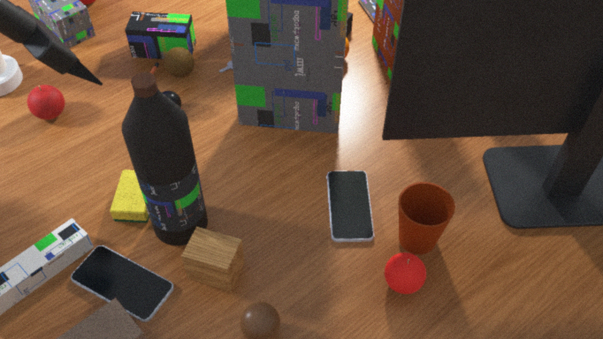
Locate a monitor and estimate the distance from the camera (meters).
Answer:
(543,71), 0.845 meters

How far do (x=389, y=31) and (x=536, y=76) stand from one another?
0.382m

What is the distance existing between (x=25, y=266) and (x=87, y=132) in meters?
0.307

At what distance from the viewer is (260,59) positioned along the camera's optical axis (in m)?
1.016

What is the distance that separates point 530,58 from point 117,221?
66.9cm

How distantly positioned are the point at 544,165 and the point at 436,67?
36.2 cm

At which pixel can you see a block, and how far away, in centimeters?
(213, 259), 88.6 centimeters

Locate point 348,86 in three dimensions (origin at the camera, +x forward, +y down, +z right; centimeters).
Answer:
(121.1, -16.3, 9.2)

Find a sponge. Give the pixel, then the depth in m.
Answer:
(129, 200), 0.996 m

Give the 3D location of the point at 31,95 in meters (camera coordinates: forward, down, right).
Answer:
(1.113, -0.133, -0.487)

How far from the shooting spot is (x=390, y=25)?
1.163 m

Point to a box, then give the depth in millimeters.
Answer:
(159, 33), 1210 millimeters

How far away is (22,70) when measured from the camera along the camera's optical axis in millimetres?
1239

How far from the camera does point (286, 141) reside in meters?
1.118

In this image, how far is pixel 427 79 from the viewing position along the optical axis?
84.5 cm

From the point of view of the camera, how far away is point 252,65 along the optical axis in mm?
1028

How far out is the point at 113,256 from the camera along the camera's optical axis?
954mm

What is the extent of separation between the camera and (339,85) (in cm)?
103.8
